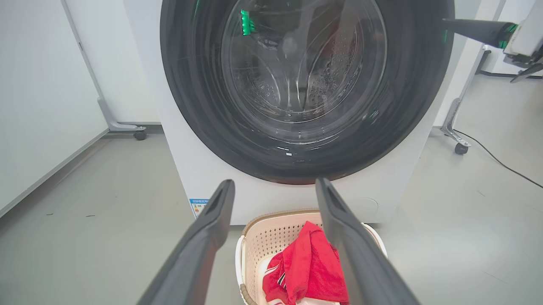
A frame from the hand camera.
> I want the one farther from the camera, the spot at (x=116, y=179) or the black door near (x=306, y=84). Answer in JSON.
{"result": "spot at (x=116, y=179)"}
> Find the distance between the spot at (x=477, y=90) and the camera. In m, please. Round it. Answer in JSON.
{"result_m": 1.89}
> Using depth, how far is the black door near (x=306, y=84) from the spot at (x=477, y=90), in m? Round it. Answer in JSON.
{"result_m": 2.41}
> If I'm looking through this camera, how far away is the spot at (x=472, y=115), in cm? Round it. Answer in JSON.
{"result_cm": 137}
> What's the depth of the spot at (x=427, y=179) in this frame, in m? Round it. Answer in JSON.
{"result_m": 0.81}
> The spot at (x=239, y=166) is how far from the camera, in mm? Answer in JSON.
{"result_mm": 445}
